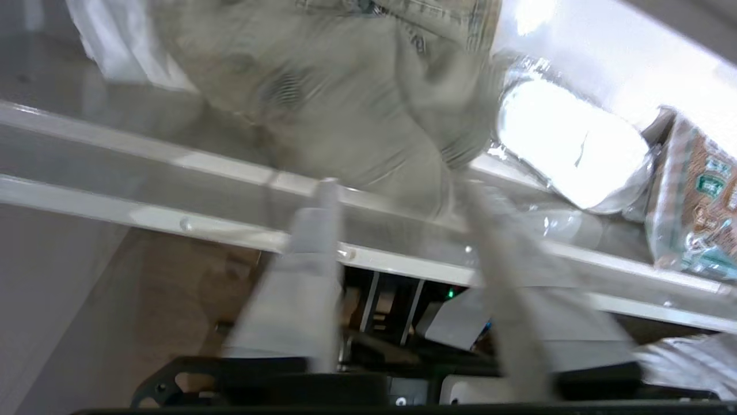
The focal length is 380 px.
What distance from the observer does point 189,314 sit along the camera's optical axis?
104.6 centimetres

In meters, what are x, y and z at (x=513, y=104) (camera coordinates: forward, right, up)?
(0.439, 0.169, 0.129)

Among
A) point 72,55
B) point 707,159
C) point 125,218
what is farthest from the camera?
point 707,159

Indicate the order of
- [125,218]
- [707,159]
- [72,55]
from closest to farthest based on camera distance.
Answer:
[125,218]
[72,55]
[707,159]

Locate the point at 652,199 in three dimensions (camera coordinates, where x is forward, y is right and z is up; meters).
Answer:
(0.480, 0.364, 0.020)

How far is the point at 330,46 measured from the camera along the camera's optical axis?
0.294m

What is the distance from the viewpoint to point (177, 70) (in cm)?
32.9

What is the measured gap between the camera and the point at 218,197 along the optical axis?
267 mm

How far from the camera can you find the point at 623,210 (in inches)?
20.97

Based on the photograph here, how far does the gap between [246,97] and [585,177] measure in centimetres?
43.6

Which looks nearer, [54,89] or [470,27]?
[54,89]

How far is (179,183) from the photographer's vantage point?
0.867ft

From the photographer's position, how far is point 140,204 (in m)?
0.236

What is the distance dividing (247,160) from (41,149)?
0.128 meters

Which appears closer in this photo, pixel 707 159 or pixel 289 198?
pixel 289 198

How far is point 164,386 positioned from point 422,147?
301 millimetres

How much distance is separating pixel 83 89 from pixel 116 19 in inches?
2.48

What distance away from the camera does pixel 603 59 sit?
462mm

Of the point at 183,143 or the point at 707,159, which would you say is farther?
the point at 707,159

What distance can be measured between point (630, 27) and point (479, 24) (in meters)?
0.205

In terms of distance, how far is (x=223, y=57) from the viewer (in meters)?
0.287

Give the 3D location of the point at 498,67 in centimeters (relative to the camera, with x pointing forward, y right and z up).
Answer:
(43.1, 14.8, 16.9)

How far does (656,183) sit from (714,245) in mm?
107
